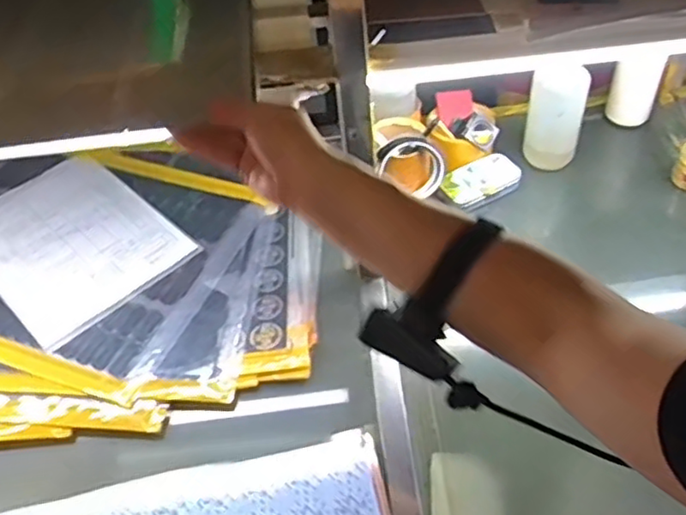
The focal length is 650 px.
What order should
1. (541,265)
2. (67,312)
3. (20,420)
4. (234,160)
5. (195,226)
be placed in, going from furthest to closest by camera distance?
1. (195,226)
2. (67,312)
3. (20,420)
4. (234,160)
5. (541,265)

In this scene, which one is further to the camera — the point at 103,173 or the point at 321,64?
the point at 103,173

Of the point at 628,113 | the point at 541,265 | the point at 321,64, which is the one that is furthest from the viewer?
the point at 628,113

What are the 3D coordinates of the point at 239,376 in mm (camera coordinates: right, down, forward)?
(-115, 133, 735)

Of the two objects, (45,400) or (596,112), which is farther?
(596,112)

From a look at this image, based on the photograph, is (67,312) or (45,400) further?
(67,312)

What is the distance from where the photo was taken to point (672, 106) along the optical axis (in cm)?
101.2

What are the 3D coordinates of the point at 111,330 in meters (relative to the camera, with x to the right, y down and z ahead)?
(-0.273, 0.086, 0.788)

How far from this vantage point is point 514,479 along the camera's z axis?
2.131ft

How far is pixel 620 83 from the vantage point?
37.35 inches

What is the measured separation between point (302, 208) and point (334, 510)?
12.28 inches

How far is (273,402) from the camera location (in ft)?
3.376

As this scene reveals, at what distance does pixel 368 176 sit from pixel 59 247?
0.580 m

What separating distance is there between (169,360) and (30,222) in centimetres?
33.3

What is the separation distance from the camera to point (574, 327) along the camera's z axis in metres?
0.376

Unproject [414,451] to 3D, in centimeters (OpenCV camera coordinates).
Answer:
(7.5, 20.3, 67.6)

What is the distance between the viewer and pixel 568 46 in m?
0.656

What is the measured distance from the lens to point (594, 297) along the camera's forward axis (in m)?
0.384

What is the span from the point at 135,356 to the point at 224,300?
0.397ft

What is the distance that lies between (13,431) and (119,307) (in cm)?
17.4

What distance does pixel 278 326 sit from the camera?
774mm

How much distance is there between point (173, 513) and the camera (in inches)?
24.97

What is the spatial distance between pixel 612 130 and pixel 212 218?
2.020 ft
